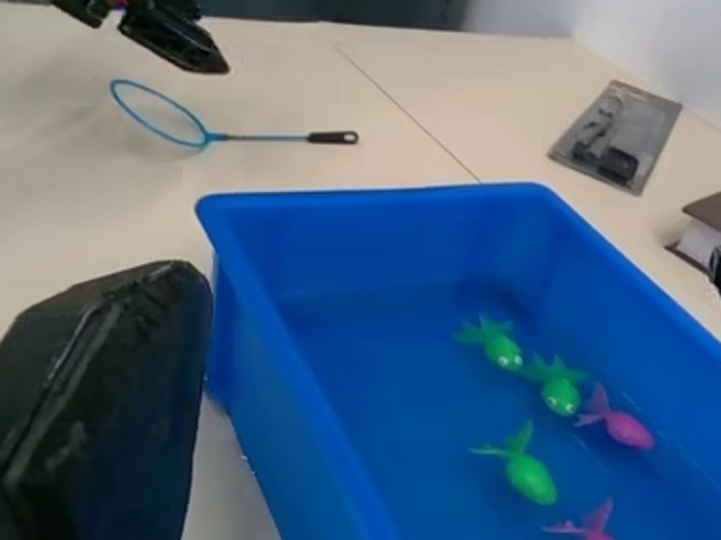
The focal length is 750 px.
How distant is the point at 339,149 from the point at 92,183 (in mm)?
178

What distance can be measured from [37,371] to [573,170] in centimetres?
58.8

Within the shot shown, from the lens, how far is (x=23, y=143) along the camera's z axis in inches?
18.09

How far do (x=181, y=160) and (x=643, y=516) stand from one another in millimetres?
337

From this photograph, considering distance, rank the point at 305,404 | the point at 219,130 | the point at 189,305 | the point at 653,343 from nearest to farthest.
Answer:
the point at 189,305
the point at 305,404
the point at 653,343
the point at 219,130

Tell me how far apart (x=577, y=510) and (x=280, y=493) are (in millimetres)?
120

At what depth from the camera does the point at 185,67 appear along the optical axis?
19.01 inches

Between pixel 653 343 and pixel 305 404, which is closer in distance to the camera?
pixel 305 404

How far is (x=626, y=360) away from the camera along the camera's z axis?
0.35 meters

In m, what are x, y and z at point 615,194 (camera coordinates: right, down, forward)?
(0.205, -0.060, 0.582)

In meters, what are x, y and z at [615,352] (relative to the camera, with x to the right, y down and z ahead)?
(0.123, 0.040, 0.352)

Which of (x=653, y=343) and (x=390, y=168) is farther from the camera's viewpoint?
(x=390, y=168)

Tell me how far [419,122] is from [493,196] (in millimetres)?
265

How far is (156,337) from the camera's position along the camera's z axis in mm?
81

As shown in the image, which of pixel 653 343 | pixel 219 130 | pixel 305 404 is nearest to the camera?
pixel 305 404

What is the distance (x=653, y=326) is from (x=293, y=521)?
18.5cm

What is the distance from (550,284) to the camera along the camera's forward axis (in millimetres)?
385

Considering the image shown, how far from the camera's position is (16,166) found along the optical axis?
441 millimetres

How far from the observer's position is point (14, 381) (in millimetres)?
67

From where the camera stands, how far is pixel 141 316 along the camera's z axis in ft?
0.26

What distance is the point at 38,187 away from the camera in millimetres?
429

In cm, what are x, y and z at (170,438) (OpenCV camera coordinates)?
(-2.0, 1.8, 8.1)

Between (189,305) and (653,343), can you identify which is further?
(653,343)
